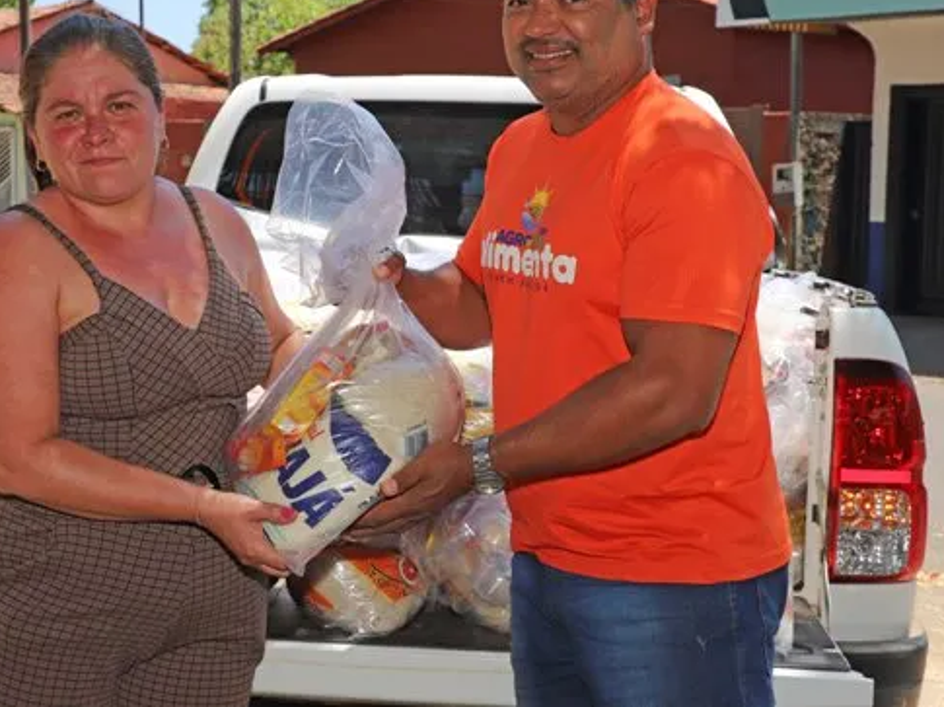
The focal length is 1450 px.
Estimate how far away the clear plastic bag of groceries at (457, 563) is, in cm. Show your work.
Edges: (498, 492), (498, 632)
True span ≈ 27.9 cm
Span in the image = 632 - 492 = 140 px
Depth = focal length × true span / span in the image = 1450 × 27.9 / 140 = 289.0 cm
